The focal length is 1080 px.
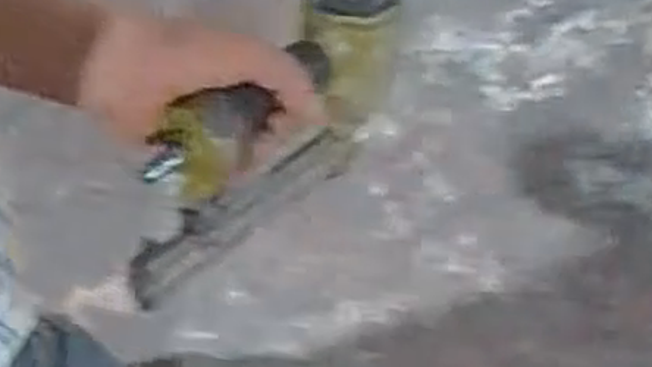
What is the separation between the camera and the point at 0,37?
1.879ft

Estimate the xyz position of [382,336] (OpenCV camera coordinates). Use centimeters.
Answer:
(8.4, 22.8, 159.1)

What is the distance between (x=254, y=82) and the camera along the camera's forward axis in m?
0.66

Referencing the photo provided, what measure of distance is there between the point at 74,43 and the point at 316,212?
1.10 m

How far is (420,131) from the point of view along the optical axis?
175.1 cm

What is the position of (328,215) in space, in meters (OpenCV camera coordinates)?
(0.004, 0.049, 1.668)

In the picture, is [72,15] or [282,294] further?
[282,294]

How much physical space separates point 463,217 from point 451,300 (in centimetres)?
14.0

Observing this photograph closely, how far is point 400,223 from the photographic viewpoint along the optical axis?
167.8cm

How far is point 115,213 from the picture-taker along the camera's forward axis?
5.479 feet

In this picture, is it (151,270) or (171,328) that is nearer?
(151,270)

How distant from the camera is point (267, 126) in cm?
65.4

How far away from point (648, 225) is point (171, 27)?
1.24 meters

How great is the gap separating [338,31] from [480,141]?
1.07 m

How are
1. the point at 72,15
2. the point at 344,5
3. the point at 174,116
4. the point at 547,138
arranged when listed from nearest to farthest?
the point at 72,15
the point at 174,116
the point at 344,5
the point at 547,138

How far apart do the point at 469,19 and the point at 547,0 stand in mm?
183

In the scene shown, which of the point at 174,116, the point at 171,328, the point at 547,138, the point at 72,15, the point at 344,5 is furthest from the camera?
the point at 547,138

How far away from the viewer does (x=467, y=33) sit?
1.83 m

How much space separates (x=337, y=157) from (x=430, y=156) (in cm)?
16.1

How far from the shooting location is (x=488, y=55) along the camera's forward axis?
1.81 meters

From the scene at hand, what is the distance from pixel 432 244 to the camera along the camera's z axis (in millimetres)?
1667

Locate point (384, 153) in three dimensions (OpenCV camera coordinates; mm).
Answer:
(92, -48, 1714)

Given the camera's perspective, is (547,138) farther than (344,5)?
Yes
